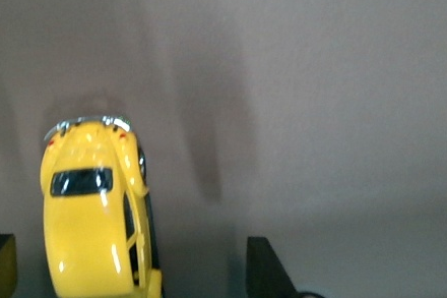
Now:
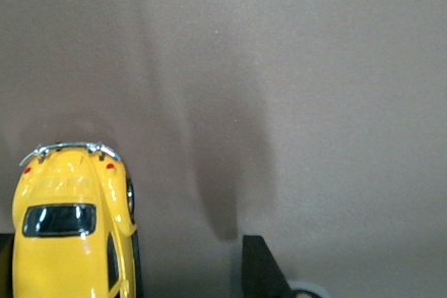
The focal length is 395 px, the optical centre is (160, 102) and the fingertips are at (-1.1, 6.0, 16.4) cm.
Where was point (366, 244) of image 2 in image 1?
[360, 206]
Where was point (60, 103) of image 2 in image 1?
[76, 83]
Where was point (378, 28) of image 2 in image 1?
[370, 13]
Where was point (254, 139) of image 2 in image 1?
[256, 114]
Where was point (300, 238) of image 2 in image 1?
[301, 201]
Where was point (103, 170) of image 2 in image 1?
[116, 140]
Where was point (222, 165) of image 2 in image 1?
[221, 138]
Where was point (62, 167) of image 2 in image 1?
[81, 138]
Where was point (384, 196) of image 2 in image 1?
[376, 163]
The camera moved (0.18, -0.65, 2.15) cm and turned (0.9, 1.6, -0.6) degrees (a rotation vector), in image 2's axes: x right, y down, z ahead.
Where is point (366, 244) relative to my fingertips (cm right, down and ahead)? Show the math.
Same point in image 1: (360, 206)
Lens distortion: small
Corrected for the turn = (360, 206) rotated by (-0.9, -1.6, 0.6) degrees = (346, 213)
Disparity in y = 213 - 244 = -31 px
Pixels from centre = 213 - 102 = 111 px
Depth = (focal length * move down - pixels from centre * move ahead) / disparity = (395 * (-0.65) - 111 * 2.15) / (-31) = (-256.75 - 238.65) / (-31) = -495.4 / (-31) = 16.0 cm
Right of the camera = (x - centre x) * depth / focal length = (366 - 160) * 16.0 / 395 = 8.3 cm
Down from the camera = (y - centre y) * depth / focal length = (244 - 102) * 16.0 / 395 = 5.8 cm
Offset = (right, down, depth) - fingertips = (8.3, 5.8, 16.0) - (-1.1, 6.0, 16.4) = (9.4, -0.2, -0.4) cm
If I closed now, would that point be between the fingertips? no
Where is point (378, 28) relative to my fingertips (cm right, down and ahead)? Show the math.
Same point in image 1: (370, 13)
Lens distortion: small
Corrected for the turn = (370, 13) rotated by (-0.9, -1.6, 0.6) degrees = (356, 23)
Disparity in x = 356 - 378 = -22 px
Pixels from centre = 356 - 160 = 196 px
Depth = (focal length * move right - pixels from centre * move ahead) / disparity = (395 * 0.18 - 196 * 2.15) / (-22) = (71.1 - 421.4) / (-22) = -350.3 / (-22) = 15.9 cm
Right of the camera = (x - centre x) * depth / focal length = (378 - 160) * 15.9 / 395 = 8.8 cm
Down from the camera = (y - centre y) * depth / focal length = (28 - 102) * 15.9 / 395 = -3.0 cm
Offset = (right, down, depth) - fingertips = (8.8, -3.0, 15.9) - (-1.1, 6.0, 16.4) = (9.9, -9.0, -0.5) cm
If I closed now, would that point be between the fingertips? no
